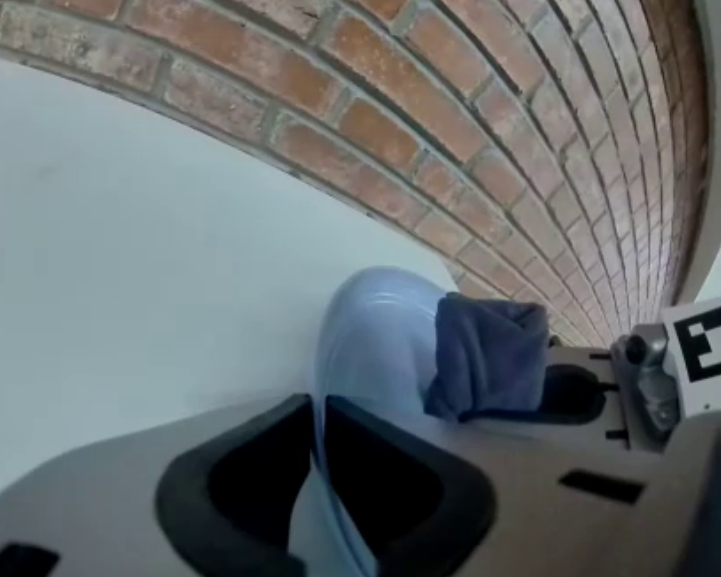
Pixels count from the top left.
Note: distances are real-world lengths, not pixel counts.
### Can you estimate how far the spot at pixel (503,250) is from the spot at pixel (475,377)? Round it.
40 cm.

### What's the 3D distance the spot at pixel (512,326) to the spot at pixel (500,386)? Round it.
4 cm.

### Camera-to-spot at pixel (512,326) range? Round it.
16 cm.

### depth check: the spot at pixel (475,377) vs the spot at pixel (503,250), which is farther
The spot at pixel (503,250).

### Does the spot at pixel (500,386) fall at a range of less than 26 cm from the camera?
Yes.

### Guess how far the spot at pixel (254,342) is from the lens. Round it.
16 cm.

